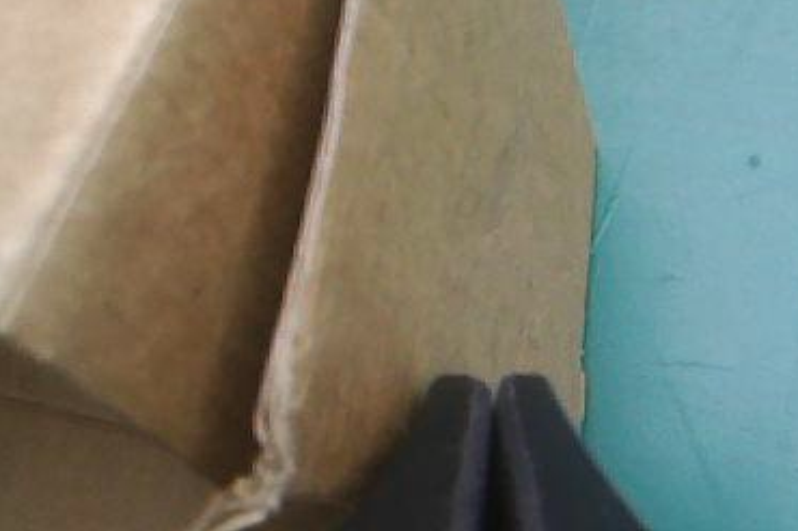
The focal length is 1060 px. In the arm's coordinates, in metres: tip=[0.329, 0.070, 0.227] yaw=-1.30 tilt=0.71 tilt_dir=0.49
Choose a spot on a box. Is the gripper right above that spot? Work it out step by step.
Box: pixel (190, 137)
Going straight down, the gripper lands at: (589, 498)
Gap right in the image ≈ -0.018 m
Gap up in the image ≈ 0.023 m
Image right, in the arm's axes = (cos(yaw), sin(yaw)) = (cos(-1.30), sin(-1.30)) = (0.267, -0.964)
Image up, in the arm's axes = (-sin(yaw), cos(yaw)) = (0.964, 0.267)
Move = gap right * image right + gap up * image up = -0.018 * (0.267, -0.964) + 0.023 * (0.964, 0.267) = (0.017, 0.023) m
Goal = tip + move = (0.329, 0.070) + (0.017, 0.023) = (0.346, 0.093) m
Distance to move = sqrt(0.017^2 + 0.023^2) = 0.029 m
Lined up (within 0.02 m)? 0.029 >= 0.02, so no
